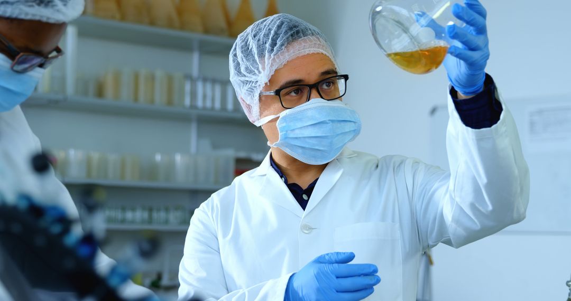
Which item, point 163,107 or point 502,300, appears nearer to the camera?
point 502,300

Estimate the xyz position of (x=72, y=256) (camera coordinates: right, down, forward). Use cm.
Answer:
(-13, 7, 37)

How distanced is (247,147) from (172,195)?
0.65 m

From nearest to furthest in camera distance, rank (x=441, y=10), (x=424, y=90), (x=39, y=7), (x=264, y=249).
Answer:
1. (x=39, y=7)
2. (x=441, y=10)
3. (x=264, y=249)
4. (x=424, y=90)

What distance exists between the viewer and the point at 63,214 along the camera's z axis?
38 centimetres

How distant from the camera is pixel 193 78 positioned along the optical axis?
11.8 ft

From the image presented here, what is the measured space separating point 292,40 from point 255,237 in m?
0.47

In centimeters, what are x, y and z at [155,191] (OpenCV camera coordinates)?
(-82, 26, 369)

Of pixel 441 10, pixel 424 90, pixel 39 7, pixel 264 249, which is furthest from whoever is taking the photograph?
pixel 424 90

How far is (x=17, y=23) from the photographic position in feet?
1.95

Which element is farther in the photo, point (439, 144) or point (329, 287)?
point (439, 144)

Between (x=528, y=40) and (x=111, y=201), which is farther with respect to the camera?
(x=111, y=201)

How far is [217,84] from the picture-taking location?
3717 millimetres

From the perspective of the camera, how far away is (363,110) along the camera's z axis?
352 centimetres

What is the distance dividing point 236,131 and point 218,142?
0.53 ft

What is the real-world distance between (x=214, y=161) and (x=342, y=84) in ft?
7.64

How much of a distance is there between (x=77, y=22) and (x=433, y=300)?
247 cm

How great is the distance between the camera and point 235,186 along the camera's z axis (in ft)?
4.67

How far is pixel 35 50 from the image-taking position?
2.06ft

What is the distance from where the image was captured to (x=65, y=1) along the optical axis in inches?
24.9

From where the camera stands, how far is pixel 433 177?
1.23 meters

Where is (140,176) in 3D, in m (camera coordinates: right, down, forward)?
(-0.86, 0.15, 3.48)

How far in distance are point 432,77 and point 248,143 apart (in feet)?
4.75
